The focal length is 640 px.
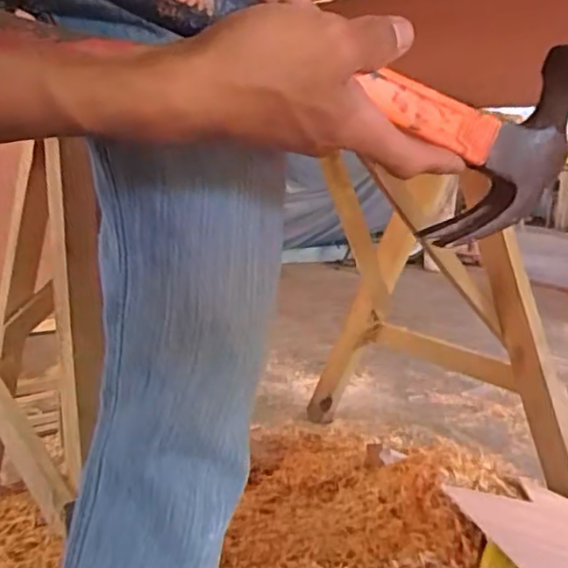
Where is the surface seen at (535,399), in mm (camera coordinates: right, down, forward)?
(421, 192, 1101)

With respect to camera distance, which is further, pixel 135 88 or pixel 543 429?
pixel 543 429

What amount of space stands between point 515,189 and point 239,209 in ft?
0.562

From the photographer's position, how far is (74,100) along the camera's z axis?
0.824ft

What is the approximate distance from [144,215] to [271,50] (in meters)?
0.187

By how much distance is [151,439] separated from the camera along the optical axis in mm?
442

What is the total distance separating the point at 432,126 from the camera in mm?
339

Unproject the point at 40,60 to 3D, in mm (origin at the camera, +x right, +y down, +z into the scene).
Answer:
(-98, -90, 247)

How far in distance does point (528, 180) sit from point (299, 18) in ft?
0.545

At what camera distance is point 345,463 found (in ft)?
3.997

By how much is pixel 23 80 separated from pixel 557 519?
99.0 cm

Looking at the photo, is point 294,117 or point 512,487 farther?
point 512,487

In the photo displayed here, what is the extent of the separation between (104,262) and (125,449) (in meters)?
0.136

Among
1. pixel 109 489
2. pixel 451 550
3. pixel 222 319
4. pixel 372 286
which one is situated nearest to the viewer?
pixel 222 319

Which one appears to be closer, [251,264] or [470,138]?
[470,138]

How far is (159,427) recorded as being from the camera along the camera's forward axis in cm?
43.9

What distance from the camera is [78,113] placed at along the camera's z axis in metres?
0.253

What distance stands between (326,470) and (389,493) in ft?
0.719

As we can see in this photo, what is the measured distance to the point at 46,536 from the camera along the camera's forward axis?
37.46 inches

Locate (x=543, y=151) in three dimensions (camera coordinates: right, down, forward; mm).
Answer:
(143, -74, 355)

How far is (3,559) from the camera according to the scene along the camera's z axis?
0.895 metres

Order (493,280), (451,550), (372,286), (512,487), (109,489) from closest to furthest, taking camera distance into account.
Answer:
(109,489)
(451,550)
(512,487)
(493,280)
(372,286)

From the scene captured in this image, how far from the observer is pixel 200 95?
266mm
